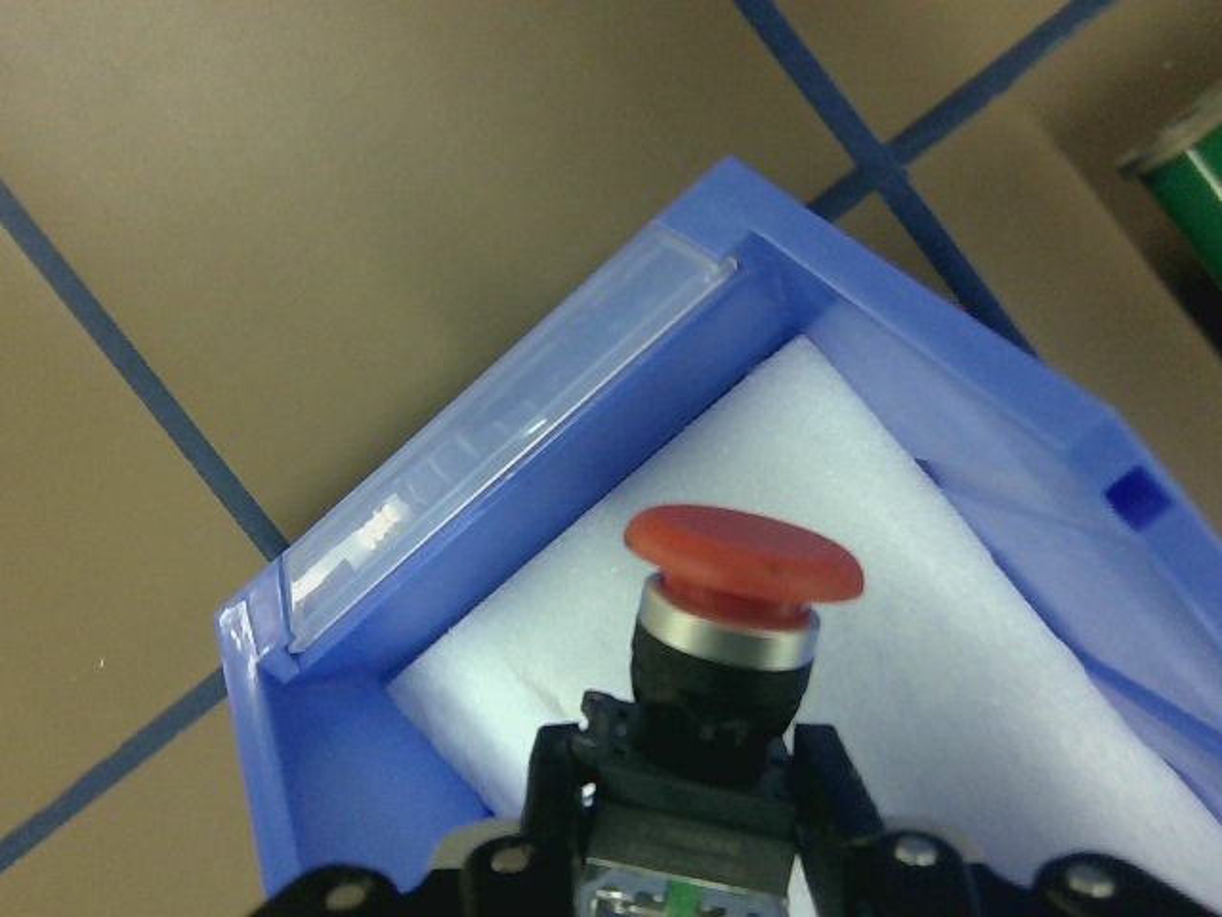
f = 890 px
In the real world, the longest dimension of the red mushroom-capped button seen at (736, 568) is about 39 mm.
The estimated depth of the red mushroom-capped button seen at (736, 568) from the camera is 144 mm.
